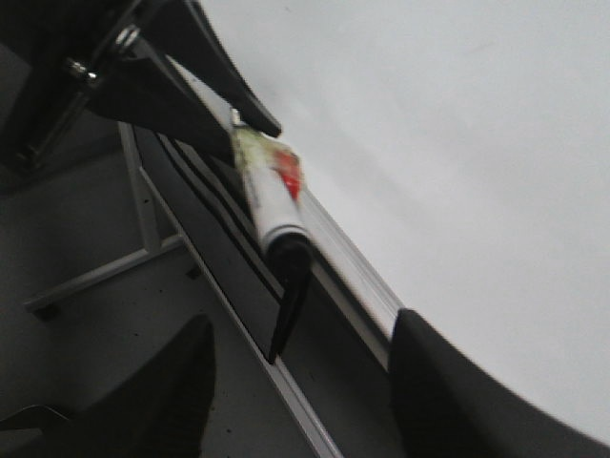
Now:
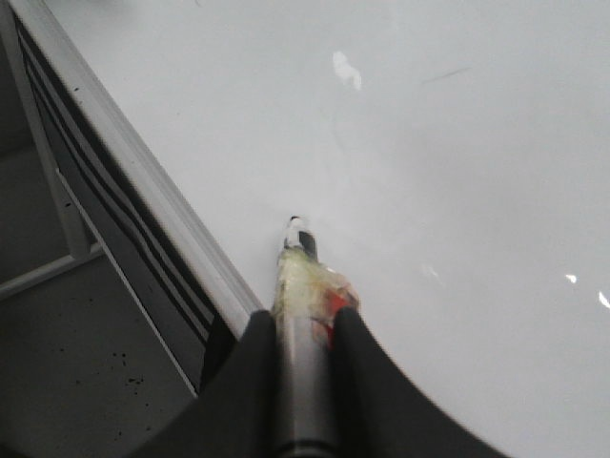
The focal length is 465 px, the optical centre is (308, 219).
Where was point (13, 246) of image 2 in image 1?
[94, 242]
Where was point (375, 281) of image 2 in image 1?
[433, 205]
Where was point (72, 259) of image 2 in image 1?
[146, 252]
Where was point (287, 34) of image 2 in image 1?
[363, 27]
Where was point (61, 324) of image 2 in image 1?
[136, 312]
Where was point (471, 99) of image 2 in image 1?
[504, 64]
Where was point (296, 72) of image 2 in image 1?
[370, 54]
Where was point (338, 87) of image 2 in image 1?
[403, 62]
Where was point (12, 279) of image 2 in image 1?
[94, 271]
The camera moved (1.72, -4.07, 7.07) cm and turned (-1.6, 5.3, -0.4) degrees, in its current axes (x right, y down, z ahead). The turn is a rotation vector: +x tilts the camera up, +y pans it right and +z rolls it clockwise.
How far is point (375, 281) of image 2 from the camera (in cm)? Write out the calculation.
In image 1: (433, 205)
Lens distortion: small
Without the rotation = (433, 205) rotated by (1.6, -5.3, 0.4) degrees = (388, 193)
Parallax in y = 193 - 281 = -88 px
Pixels from centre = 193 - 219 = -26 px
Depth = (focal length × move down - pixels from centre × move ahead) / parallax = (465 × (-4.07) - (-26) × 7.07) / (-88) = (-1892.55 - (-183.82)) / (-88) = -1708.73 / (-88) = 19.4 cm
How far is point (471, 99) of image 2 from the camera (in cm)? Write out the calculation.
In image 1: (504, 64)
Lens distortion: small
Without the rotation = (504, 64) rotated by (1.6, -5.3, 0.4) degrees = (458, 56)
Parallax in y = 56 - 99 = -43 px
Pixels from centre = 56 - 219 = -163 px
Depth = (focal length × move down - pixels from centre × move ahead) / parallax = (465 × (-4.07) - (-163) × 7.07) / (-43) = (-1892.55 - (-1152.41)) / (-43) = -740.14 / (-43) = 17.2 cm
